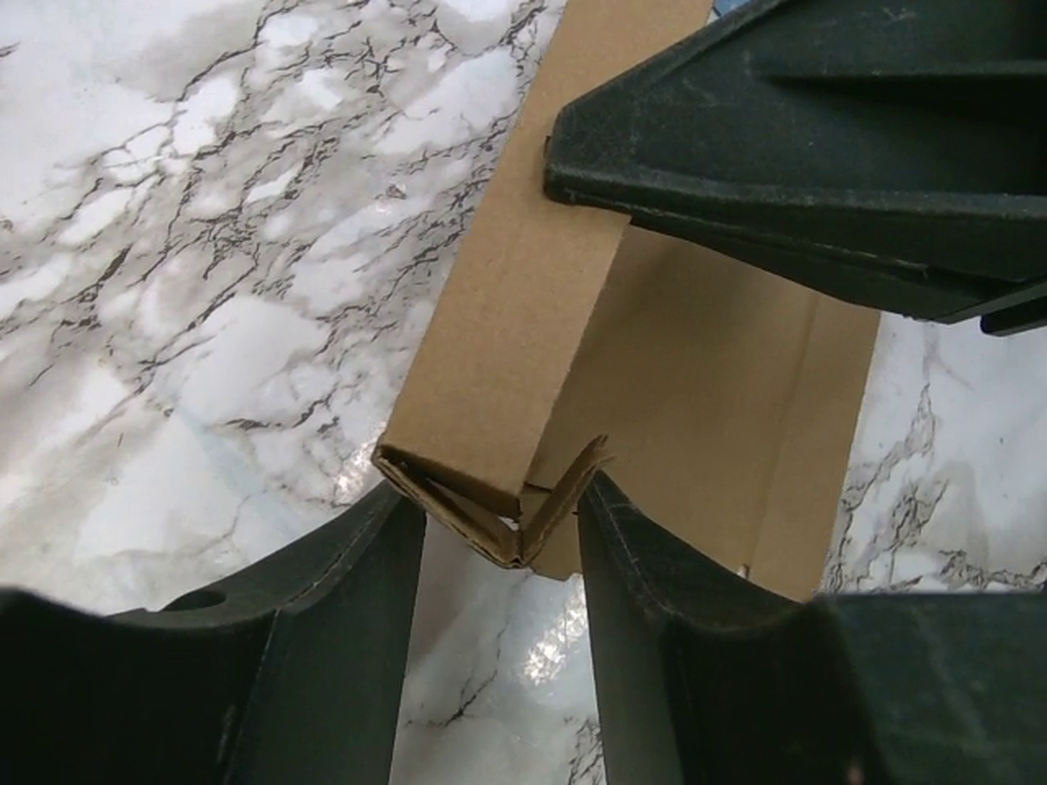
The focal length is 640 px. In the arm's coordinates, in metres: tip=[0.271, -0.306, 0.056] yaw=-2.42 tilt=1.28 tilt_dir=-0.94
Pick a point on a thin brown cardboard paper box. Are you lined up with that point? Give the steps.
Thin brown cardboard paper box: pixel (583, 327)
Where the gripper would land, going straight down: (463, 517)
Error right in the picture ≈ -0.004 m
Error up in the picture ≈ 0.008 m
Picture right, in the arm's axes = (cos(yaw), sin(yaw)) = (cos(-2.42), sin(-2.42)) = (-0.751, -0.661)
Picture up, in the arm's axes = (-sin(yaw), cos(yaw)) = (0.661, -0.751)
Move = error right × picture right + error up × picture up = -0.004 × (-0.751, -0.661) + 0.008 × (0.661, -0.751) = (0.008, -0.003) m
Goal = tip + move = (0.271, -0.306) + (0.008, -0.003) = (0.279, -0.309) m
Length of the move = √(0.008² + (-0.003)²) = 0.009 m
Lined up (within 0.02 m)? 0.009 < 0.02, so yes
